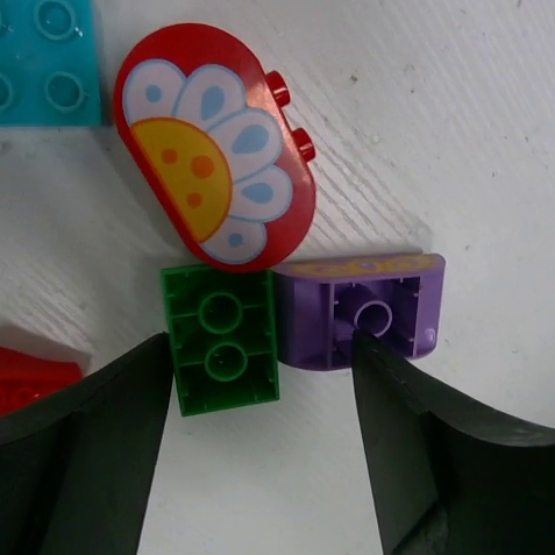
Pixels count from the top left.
Is the purple brick at pixel (385,296) more than 3 cm distant from the gripper fingertips along a straight line? Write 1 for yes and 0 for no.
Answer:
1
in this photo, which way does the purple brick at pixel (385,296) have to slide to end up at the green lego at pixel (218,311): right or left?
Answer:
left
